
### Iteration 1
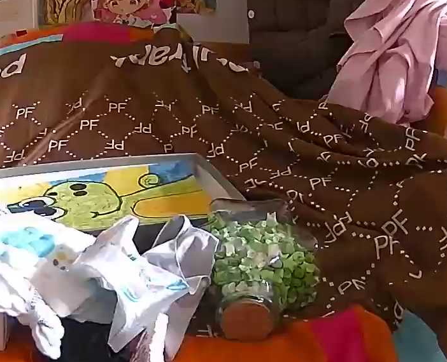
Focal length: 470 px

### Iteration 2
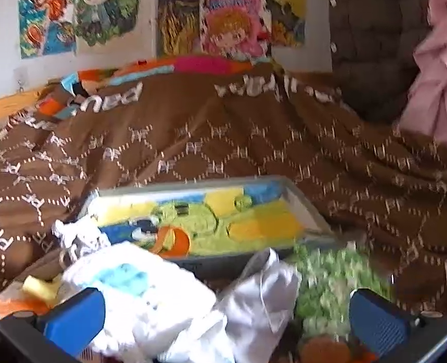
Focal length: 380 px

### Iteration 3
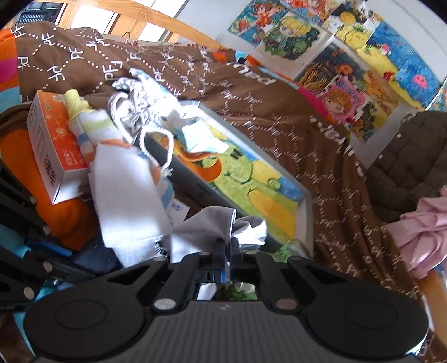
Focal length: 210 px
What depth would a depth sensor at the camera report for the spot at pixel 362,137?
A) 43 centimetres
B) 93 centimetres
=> B)
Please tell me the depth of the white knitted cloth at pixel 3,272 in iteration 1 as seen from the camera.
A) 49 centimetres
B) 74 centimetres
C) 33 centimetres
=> C)
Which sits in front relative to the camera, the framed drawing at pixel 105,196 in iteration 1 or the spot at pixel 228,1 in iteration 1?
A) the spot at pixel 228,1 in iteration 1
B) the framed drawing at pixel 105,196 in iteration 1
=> B)
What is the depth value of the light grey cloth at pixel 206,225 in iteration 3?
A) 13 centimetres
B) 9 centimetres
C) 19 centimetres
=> A)
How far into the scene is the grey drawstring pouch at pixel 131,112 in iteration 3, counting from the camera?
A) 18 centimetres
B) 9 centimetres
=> A)
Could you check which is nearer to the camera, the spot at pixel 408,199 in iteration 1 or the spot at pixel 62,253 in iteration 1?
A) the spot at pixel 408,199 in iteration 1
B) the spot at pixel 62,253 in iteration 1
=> B)
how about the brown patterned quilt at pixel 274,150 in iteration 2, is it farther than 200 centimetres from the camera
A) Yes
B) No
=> B)
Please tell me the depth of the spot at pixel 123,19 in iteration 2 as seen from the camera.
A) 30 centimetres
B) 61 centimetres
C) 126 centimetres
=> C)
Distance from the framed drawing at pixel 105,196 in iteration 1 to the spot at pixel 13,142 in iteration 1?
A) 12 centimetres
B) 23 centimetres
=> B)
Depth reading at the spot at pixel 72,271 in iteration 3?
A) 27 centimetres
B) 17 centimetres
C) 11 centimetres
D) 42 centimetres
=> C)
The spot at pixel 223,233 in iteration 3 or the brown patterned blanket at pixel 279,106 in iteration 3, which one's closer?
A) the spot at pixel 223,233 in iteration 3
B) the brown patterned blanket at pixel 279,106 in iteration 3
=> A)
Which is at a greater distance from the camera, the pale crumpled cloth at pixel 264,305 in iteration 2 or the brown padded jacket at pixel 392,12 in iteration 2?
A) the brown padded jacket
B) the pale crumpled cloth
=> A)
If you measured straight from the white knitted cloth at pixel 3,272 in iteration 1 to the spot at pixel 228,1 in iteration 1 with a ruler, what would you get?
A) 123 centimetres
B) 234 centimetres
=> A)
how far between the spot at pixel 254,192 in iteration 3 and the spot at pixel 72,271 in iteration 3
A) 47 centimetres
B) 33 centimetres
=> B)
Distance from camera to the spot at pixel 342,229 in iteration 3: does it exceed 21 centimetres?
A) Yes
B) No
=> A)
